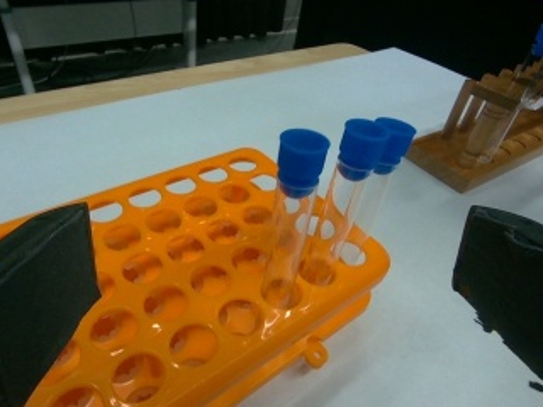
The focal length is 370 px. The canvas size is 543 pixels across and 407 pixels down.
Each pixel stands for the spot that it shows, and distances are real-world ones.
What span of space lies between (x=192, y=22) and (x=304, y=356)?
1804 mm

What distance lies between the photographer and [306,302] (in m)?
0.162

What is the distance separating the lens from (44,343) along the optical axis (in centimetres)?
6.4

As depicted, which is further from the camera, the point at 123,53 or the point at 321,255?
the point at 123,53

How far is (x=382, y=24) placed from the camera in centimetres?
118.6

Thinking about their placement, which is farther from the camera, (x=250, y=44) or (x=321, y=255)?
(x=250, y=44)

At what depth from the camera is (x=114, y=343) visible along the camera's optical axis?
0.138 metres

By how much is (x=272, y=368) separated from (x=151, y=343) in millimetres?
58

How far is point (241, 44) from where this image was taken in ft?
7.901

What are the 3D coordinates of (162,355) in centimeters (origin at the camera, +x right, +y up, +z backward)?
(-4.1, -5.7, -13.4)

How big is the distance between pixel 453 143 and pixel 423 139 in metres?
0.029

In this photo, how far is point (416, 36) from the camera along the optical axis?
110.3cm

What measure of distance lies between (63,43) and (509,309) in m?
1.815

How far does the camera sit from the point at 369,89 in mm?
483

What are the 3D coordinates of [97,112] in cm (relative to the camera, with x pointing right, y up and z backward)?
(-17.3, 9.0, -35.2)

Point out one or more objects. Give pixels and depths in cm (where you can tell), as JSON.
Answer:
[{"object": "orange tube rack", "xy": [158, 297], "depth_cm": 15.7}, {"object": "wooden rack", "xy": [508, 136]}]

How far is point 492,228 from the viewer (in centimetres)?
7.8
